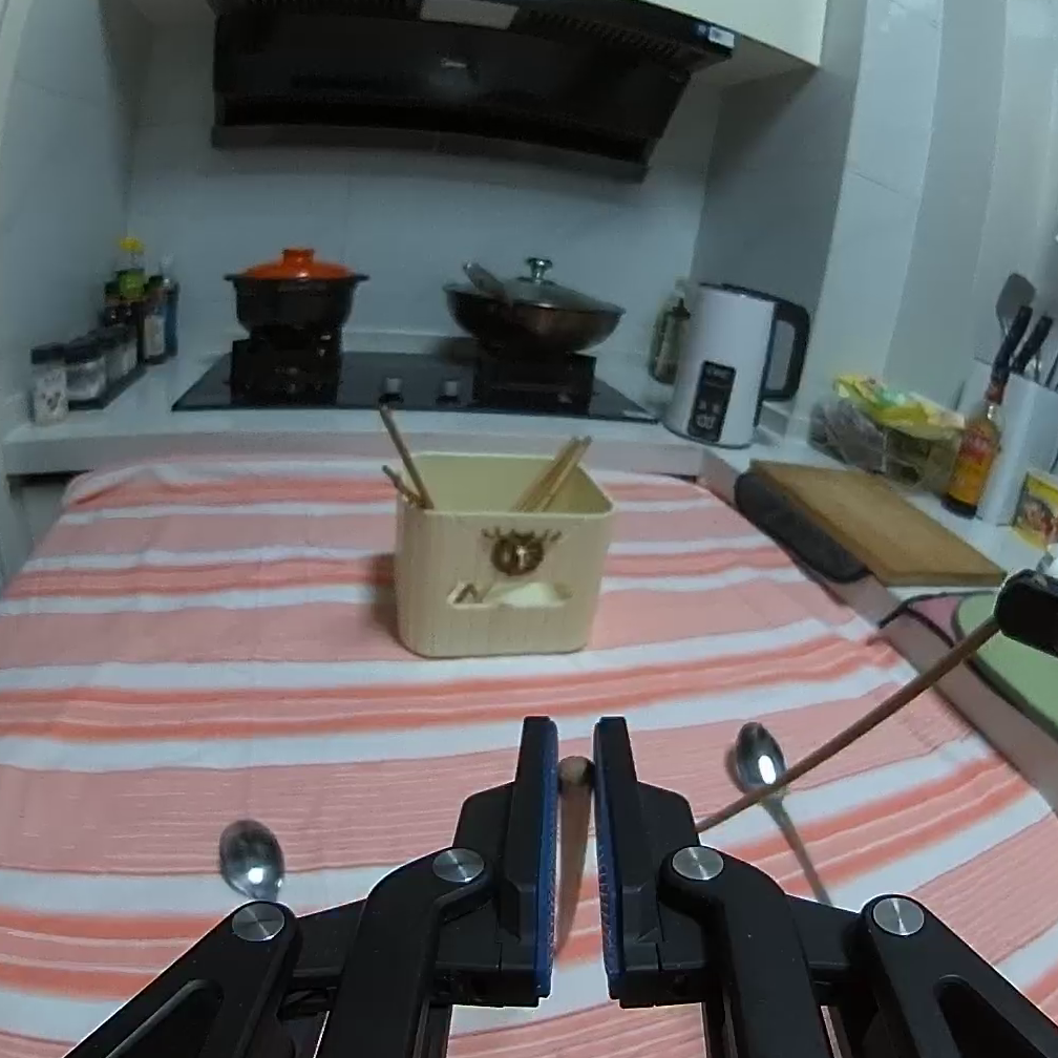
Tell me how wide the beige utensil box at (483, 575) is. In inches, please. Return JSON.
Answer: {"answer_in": 6.2}
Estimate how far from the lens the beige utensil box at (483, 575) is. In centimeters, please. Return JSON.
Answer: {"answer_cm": 47.5}
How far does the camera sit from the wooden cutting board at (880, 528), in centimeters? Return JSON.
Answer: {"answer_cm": 69.7}
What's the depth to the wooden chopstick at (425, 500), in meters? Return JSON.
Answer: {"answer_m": 0.443}
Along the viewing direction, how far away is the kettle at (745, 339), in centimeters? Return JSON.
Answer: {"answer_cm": 88.5}
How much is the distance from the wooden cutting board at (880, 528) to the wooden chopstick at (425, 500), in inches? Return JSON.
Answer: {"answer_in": 20.9}
